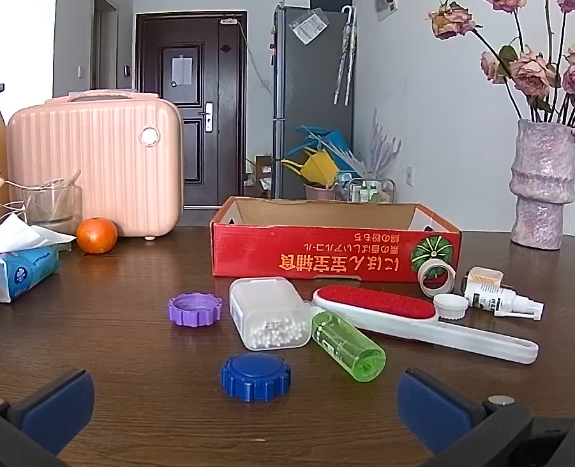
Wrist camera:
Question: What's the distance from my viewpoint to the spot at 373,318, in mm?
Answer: 455 millimetres

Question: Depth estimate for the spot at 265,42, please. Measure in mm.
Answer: 4781 millimetres

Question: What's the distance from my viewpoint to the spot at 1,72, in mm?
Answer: 2561 millimetres

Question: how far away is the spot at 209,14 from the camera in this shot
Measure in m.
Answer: 4.661 metres

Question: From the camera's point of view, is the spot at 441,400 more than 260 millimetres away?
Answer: No

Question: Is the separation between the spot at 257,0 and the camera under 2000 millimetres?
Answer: No

